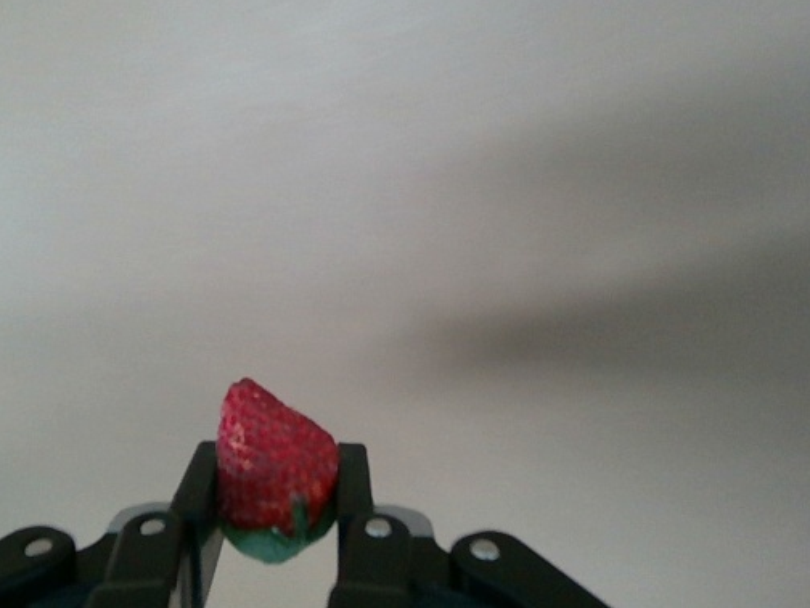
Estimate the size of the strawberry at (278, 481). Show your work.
Real size ≈ 3.5 cm
Edges: (278, 399), (278, 560)
Size in pixels = 560 - 399 = 161 px
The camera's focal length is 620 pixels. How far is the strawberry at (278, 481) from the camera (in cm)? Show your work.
Distance from the camera = focal length × real size / size in pixels = 620 × 3.5 / 161 = 13.5 cm
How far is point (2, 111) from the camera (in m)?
0.285
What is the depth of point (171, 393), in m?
0.303
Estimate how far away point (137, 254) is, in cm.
28.7
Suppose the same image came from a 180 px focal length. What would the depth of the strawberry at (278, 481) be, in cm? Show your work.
Distance from the camera = focal length × real size / size in pixels = 180 × 3.5 / 161 = 3.9 cm
